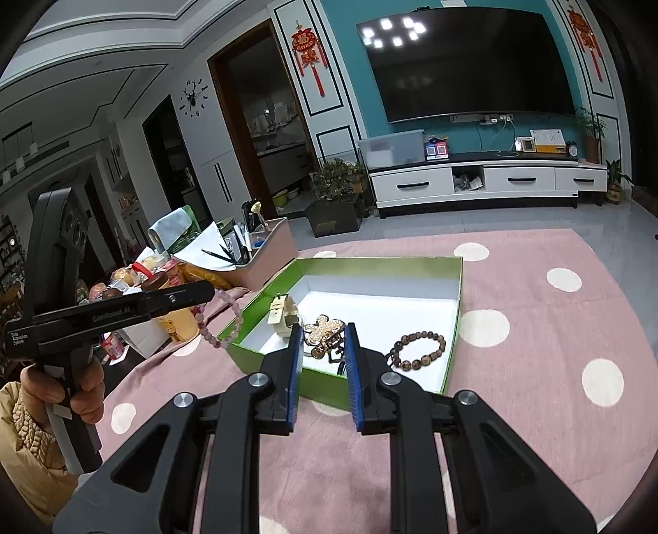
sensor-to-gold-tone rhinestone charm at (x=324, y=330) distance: 0.13m
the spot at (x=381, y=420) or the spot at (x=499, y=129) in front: the spot at (x=381, y=420)
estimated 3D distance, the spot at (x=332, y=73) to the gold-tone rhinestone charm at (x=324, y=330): 2.23m
